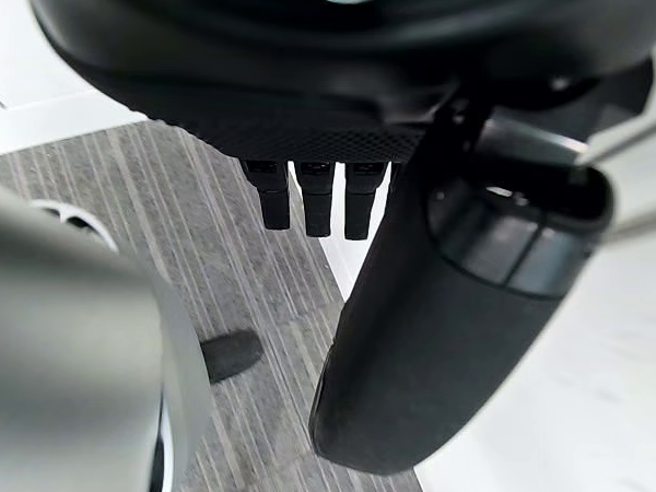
Operator: How far into the scene is the surface at [362, 482], counting from the camera?
A. 53.3 centimeters
B. 94.2 centimeters
C. 30.2 centimeters
Robot: A
Operator: What's farther from the viewpoint: the surface at [61, 444] or the surface at [620, 244]?
A. the surface at [61, 444]
B. the surface at [620, 244]
Robot: B
Operator: How far from the camera would you say the surface at [60, 330] is?
A. 9.8 centimeters
B. 29.9 centimeters
C. 14.2 centimeters
D. 20.6 centimeters
Robot: A
Operator: Find the real distance, not the image one, between the surface at [107, 206] and the surface at [61, 444].
A. 57.2 centimeters
B. 122.5 centimeters
Robot: A
